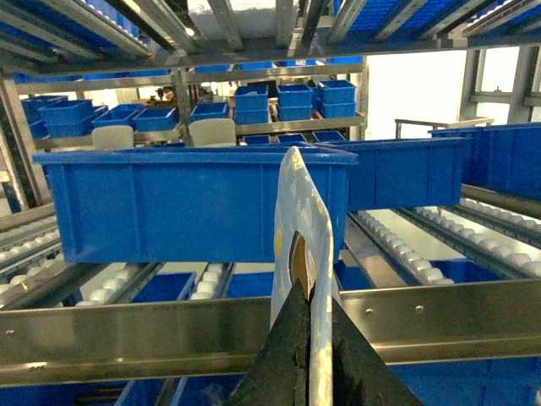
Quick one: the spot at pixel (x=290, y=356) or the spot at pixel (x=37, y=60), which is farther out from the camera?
The spot at pixel (x=37, y=60)

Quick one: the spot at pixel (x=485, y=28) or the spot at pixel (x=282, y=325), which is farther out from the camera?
The spot at pixel (x=485, y=28)

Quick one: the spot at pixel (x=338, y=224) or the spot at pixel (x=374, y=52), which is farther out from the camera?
The spot at pixel (x=374, y=52)

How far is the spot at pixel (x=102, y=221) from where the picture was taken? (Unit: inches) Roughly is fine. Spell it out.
Twenty-one inches

